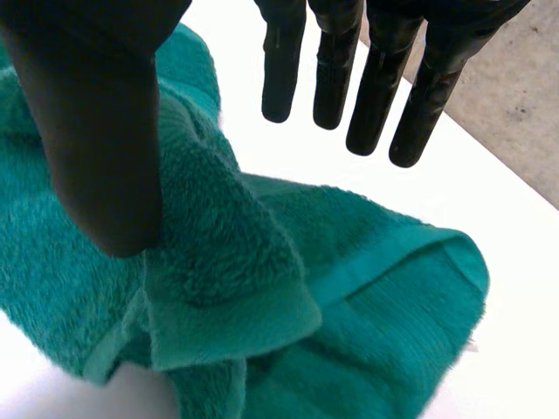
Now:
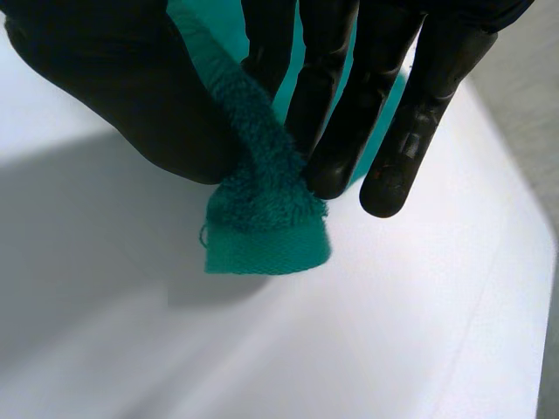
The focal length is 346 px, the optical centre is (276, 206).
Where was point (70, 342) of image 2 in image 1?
out of view
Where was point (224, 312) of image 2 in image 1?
out of view
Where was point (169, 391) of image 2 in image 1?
out of view
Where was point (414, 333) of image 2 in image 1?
out of view
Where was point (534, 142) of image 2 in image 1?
out of view
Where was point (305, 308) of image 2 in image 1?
out of view
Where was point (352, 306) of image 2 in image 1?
out of view
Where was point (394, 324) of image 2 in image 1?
out of view
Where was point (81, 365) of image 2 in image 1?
out of view
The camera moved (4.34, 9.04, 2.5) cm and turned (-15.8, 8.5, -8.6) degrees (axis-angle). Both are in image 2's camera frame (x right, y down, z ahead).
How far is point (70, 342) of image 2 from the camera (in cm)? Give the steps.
In image 1: out of view, so can't triangulate
Depth: about 12.8 cm
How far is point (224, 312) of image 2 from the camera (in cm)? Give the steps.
In image 1: out of view, so can't triangulate
Depth: about 16.9 cm
